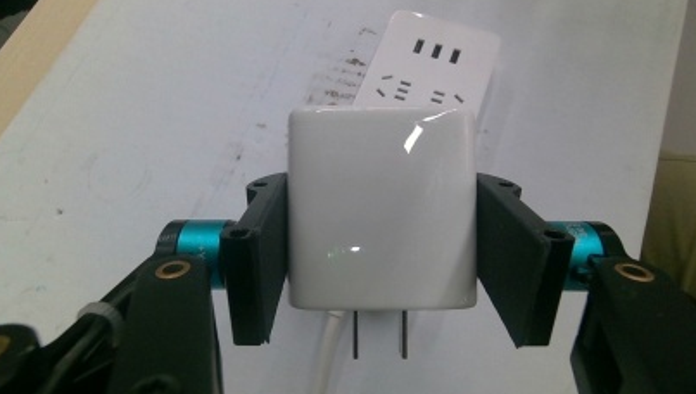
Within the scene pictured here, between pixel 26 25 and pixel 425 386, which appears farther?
pixel 26 25

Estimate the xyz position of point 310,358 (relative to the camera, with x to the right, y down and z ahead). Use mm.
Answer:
(-25, 106, 246)

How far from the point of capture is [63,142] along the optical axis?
31.5cm

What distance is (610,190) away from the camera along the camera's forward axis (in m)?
0.266

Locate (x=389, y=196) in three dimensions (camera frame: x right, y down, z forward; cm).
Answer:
(1.1, 0.0, 9.8)

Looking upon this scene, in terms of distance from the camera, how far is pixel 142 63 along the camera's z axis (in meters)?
0.334

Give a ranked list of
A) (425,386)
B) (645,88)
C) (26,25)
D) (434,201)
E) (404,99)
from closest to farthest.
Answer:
(434,201), (425,386), (404,99), (645,88), (26,25)

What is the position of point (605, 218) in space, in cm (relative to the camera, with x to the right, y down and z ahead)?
(17.9, 1.5, 26.0)

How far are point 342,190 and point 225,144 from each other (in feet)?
0.750

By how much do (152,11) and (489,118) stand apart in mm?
321

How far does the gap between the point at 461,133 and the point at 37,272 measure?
329 millimetres

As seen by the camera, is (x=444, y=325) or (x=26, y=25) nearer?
(x=444, y=325)

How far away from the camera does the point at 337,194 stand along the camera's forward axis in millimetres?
98

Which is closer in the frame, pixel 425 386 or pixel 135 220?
pixel 425 386

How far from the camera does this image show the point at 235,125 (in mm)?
306

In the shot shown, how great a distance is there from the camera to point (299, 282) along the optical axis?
99 millimetres

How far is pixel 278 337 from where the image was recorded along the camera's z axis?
251 millimetres

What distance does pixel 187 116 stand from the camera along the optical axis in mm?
312

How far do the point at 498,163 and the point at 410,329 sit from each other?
136 mm

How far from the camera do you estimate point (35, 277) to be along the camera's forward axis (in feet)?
0.914

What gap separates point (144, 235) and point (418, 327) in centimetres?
21.2

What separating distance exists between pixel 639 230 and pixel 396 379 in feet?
0.637

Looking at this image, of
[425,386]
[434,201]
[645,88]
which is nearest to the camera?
[434,201]
